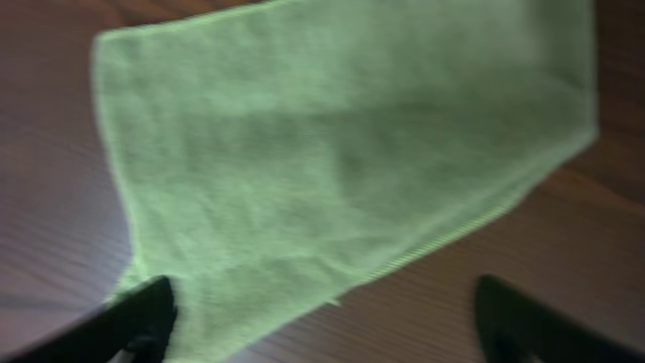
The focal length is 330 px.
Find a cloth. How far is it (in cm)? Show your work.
Location: (333, 129)
Opposite edges: (120, 194), (588, 143)
Apparent size = √((588 - 120)² + (194 - 143)²) = 471 px
True size ≈ 29.0 cm
Distance from the camera = focal length × true size / apparent size = 330 × 29.0 / 471 = 20.3 cm
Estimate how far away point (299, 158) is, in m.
0.200
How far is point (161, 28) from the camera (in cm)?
19.2
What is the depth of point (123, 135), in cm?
20.2
